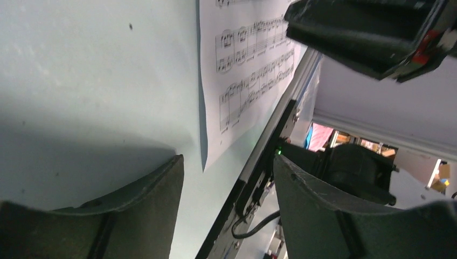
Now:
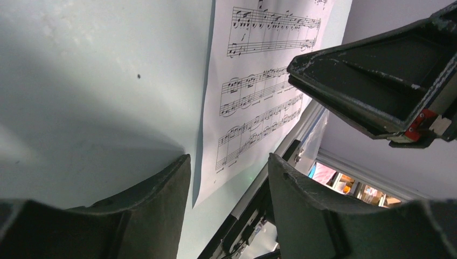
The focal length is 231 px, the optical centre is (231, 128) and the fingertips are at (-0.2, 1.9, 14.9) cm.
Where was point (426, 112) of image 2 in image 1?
[431, 34]
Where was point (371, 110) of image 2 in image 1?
[376, 39]
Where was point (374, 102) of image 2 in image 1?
[378, 31]
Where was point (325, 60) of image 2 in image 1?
[322, 1]
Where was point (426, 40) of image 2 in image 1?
out of view
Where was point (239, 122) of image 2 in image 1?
[236, 79]
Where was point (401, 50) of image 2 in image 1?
out of view
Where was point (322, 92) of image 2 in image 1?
[323, 34]
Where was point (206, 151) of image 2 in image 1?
[208, 111]
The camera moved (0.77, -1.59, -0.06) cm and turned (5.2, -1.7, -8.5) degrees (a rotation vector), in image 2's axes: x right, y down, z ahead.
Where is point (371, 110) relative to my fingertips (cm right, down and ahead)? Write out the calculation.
Match in image 1: (376, 39)
Lens distortion: small
Corrected for the turn = (376, 39) rotated by (-5.2, 1.7, 8.5) degrees = (392, 83)
Shift in y = 83 - 110 = -27 px
Pixels from centre = 83 - 128 = -45 px
Depth = (focal length · move down - pixels from centre · move ahead) / shift = (231 · (-1.59) - (-45) · (-0.06)) / (-27) = (-367.29 - 2.7) / (-27) = -369.99 / (-27) = 13.7 cm
Right of the camera = (x - centre x) · depth / focal length = (371 - 231) · 13.7 / 231 = 8.3 cm
Down from the camera = (y - centre y) · depth / focal length = (110 - 128) · 13.7 / 231 = -1.1 cm
From the fingertips = (right, down, depth) - fingertips = (8.3, -1.1, 13.7) - (-0.2, 1.9, 14.9) = (8.5, -3.0, -1.2) cm
Is that point where the fingertips would close? no
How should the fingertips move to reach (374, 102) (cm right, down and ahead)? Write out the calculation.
Match in image 1: (378, 31)
Lens distortion: small
Corrected for the turn = (378, 31) rotated by (-5.2, 1.7, 8.5) degrees = (395, 76)
Shift in y = 76 - 102 = -26 px
Pixels from centre = 76 - 128 = -52 px
Depth = (focal length · move down - pixels from centre · move ahead) / shift = (231 · (-1.59) - (-52) · (-0.06)) / (-26) = (-367.29 - 3.12) / (-26) = -370.41 / (-26) = 14.2 cm
Right of the camera = (x - centre x) · depth / focal length = (374 - 231) · 14.2 / 231 = 8.8 cm
Down from the camera = (y - centre y) · depth / focal length = (102 - 128) · 14.2 / 231 = -1.6 cm
From the fingertips = (right, down, depth) - fingertips = (8.8, -1.6, 14.2) - (-0.2, 1.9, 14.9) = (9.0, -3.5, -0.7) cm
Is that point where the fingertips would close? no
